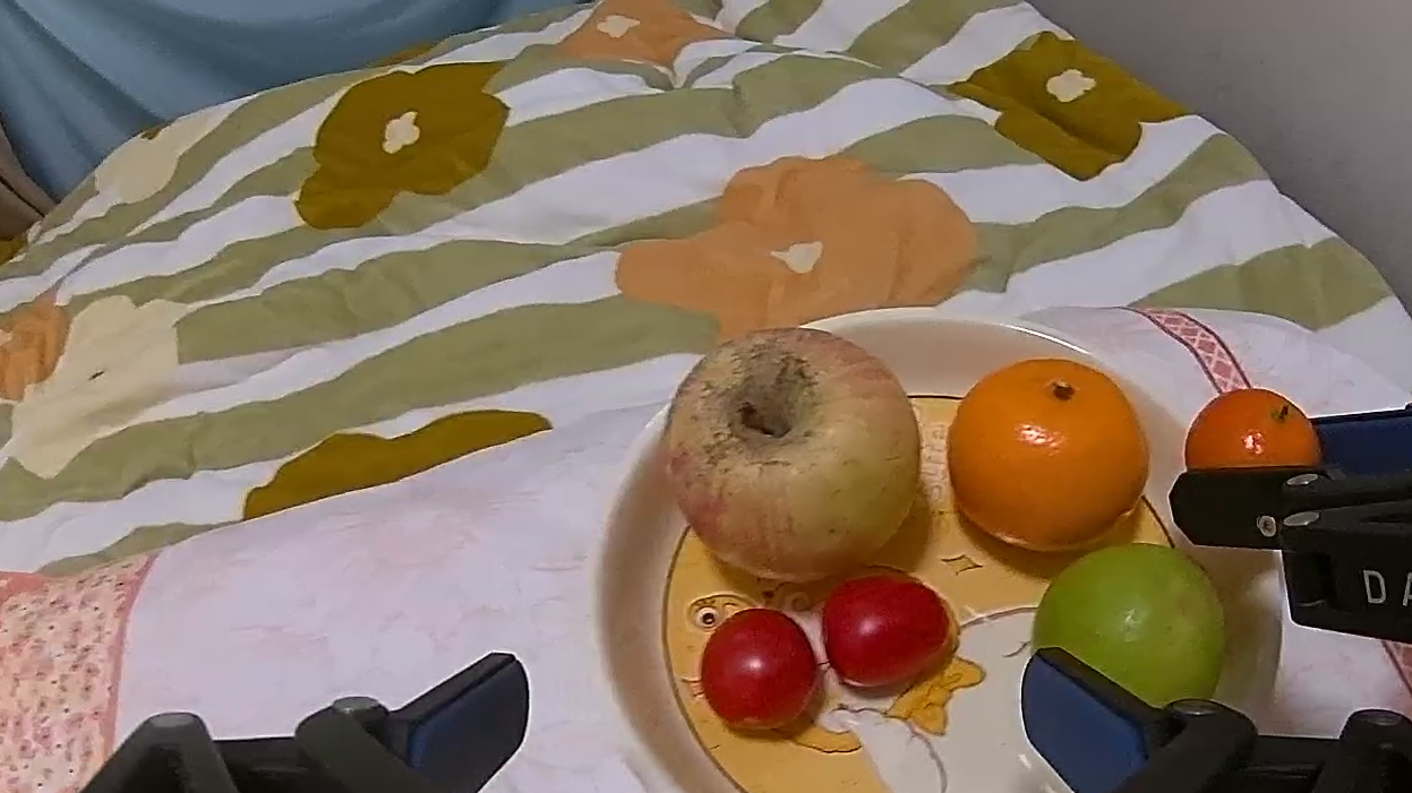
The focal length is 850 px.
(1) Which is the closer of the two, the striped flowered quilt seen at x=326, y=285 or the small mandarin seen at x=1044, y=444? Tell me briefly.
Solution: the small mandarin
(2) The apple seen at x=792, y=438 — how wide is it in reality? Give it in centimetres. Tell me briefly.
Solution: Something like 6.9 centimetres.
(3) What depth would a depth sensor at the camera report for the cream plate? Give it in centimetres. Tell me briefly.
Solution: 21.4 centimetres or so.
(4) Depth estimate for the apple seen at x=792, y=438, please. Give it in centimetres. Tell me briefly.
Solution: Depth: 21.9 centimetres.
